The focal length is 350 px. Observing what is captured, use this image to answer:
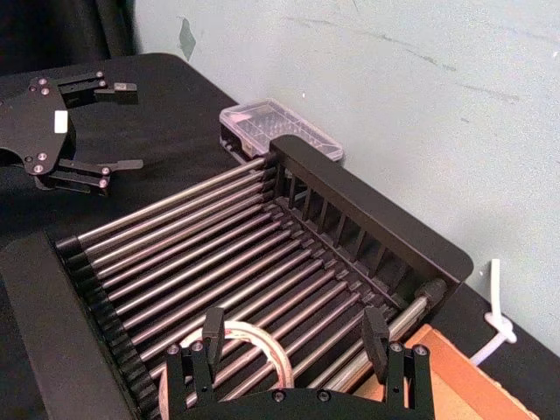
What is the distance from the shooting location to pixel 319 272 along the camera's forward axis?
0.344m

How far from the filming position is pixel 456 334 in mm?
308

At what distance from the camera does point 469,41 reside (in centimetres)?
26.9

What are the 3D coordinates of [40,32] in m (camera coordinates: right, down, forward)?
(-0.523, -0.395, 0.740)

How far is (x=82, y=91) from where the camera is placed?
0.282m

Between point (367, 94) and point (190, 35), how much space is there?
0.417 metres

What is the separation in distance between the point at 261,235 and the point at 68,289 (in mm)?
185

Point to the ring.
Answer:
[263,336]

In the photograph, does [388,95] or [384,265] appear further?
[388,95]

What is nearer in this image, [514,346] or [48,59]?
[514,346]

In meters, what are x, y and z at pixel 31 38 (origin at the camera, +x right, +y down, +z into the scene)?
(-0.537, -0.379, 0.734)

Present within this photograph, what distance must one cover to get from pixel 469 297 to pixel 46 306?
356 millimetres

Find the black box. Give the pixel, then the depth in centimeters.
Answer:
(367,206), 29.0 centimeters

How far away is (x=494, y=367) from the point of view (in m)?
0.290

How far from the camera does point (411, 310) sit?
232mm

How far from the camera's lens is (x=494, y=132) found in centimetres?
28.2

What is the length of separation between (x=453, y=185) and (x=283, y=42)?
0.894ft

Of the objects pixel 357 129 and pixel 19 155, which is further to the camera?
pixel 357 129

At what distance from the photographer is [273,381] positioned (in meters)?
0.263
